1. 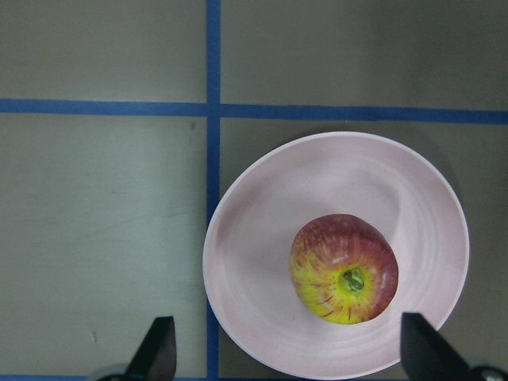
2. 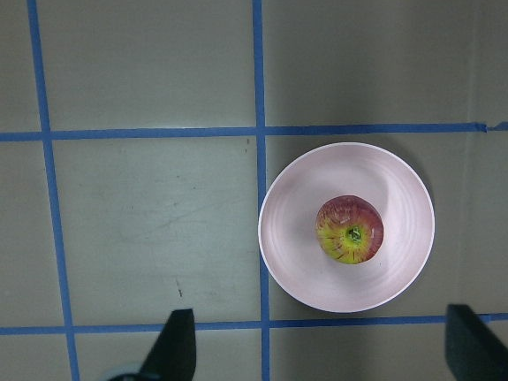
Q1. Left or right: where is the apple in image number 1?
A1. right

